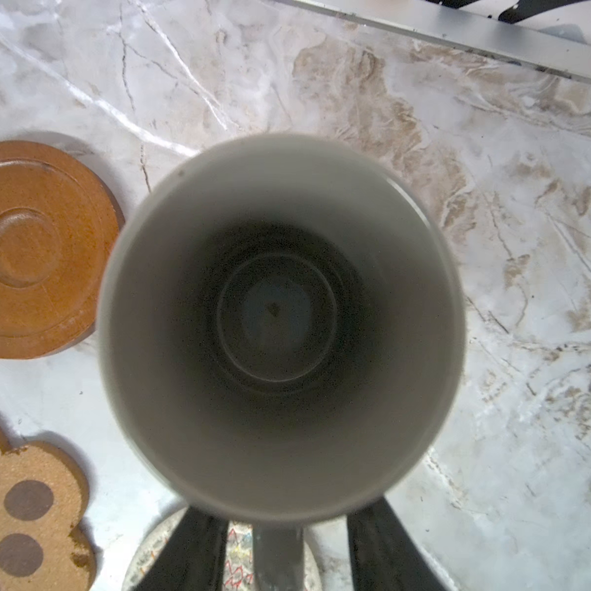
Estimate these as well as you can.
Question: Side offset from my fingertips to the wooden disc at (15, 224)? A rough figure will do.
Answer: left: 15 cm

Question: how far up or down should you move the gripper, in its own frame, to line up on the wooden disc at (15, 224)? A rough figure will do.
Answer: up: 4 cm

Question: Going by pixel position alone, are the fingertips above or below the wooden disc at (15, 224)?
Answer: below

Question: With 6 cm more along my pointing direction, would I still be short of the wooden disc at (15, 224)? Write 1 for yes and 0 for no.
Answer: 1

